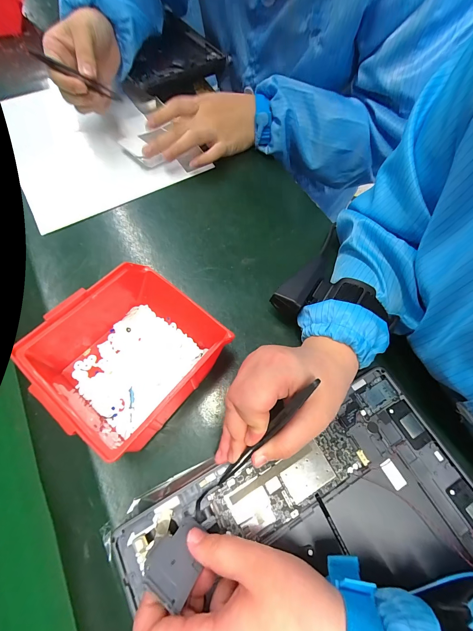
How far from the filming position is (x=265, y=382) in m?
0.18

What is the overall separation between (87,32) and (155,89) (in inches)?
5.24

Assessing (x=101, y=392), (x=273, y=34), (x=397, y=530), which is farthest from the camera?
(x=273, y=34)

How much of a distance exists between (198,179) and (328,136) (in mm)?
189

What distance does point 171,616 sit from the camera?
0.481 ft

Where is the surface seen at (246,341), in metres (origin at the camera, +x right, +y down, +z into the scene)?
(0.010, 0.027, 0.290)

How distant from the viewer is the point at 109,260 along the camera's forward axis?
326mm

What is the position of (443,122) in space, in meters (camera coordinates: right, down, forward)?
(0.150, -0.139, 0.200)

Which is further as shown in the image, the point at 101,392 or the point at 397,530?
the point at 101,392

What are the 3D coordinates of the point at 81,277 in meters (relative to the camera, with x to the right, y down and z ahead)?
(-0.177, -0.043, 0.318)

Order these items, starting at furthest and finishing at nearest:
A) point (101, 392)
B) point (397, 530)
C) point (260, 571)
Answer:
point (101, 392) → point (397, 530) → point (260, 571)

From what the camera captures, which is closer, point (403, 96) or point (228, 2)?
point (403, 96)

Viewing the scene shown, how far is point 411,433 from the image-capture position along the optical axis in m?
0.23

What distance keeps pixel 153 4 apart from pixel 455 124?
20.03 inches

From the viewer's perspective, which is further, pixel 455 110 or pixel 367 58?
pixel 367 58

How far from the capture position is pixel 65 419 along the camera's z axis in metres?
0.19

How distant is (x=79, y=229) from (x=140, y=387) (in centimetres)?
21.9

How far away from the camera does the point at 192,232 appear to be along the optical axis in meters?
0.35

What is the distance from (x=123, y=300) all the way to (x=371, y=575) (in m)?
0.31

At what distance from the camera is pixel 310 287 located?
0.893 ft

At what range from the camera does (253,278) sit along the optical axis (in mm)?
325

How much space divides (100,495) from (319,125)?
48.5 cm

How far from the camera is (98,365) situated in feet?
0.88
